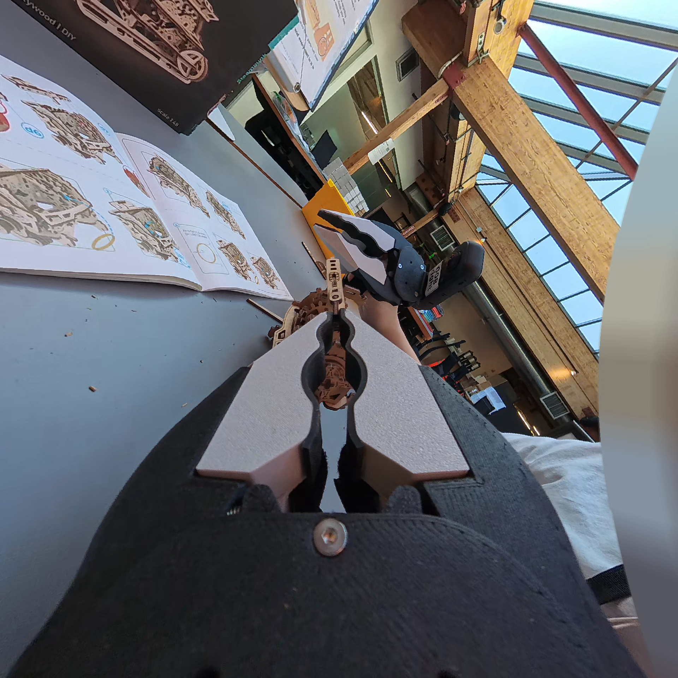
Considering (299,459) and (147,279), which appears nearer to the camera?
(299,459)

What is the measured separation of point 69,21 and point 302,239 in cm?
37.8

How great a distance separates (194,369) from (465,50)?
5.68 meters

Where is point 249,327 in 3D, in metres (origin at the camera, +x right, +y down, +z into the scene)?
(-0.074, -0.009, 0.235)

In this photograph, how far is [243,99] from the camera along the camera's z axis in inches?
154.11

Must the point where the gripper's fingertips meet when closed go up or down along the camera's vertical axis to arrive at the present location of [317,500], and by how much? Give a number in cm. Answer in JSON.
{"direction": "down", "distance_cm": 12.0}

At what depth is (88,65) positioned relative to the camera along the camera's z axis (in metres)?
0.24

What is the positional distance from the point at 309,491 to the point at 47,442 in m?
0.13

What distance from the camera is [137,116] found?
10.26 inches

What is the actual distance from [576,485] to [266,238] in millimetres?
454

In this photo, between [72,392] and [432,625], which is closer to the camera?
[432,625]

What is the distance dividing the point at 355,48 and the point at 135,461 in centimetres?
613.6

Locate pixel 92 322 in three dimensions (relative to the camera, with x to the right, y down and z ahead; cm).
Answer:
(-11.0, -0.7, 12.7)

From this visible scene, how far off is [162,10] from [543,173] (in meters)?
5.06

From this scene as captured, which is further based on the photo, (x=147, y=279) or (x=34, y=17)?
(x=34, y=17)

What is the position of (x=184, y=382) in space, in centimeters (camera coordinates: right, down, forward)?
(-8.2, 2.3, 15.2)

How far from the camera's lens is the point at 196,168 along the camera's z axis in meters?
0.31

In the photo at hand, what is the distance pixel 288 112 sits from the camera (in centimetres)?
230.6

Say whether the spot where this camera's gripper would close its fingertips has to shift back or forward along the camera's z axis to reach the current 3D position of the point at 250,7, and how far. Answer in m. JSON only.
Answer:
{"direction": "forward", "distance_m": 0.099}

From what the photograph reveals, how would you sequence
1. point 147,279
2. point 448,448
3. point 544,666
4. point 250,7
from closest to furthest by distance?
point 544,666 < point 448,448 < point 147,279 < point 250,7

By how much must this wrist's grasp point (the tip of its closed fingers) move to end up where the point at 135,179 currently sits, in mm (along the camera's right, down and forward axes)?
(-140, -96, 44)

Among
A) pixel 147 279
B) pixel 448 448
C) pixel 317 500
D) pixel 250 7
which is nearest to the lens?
pixel 448 448

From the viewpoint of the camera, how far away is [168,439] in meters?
0.07

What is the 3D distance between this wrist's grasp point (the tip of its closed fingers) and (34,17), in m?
0.31

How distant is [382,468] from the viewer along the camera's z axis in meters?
0.07

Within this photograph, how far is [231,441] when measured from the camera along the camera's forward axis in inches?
2.81

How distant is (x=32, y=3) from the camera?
0.20 m
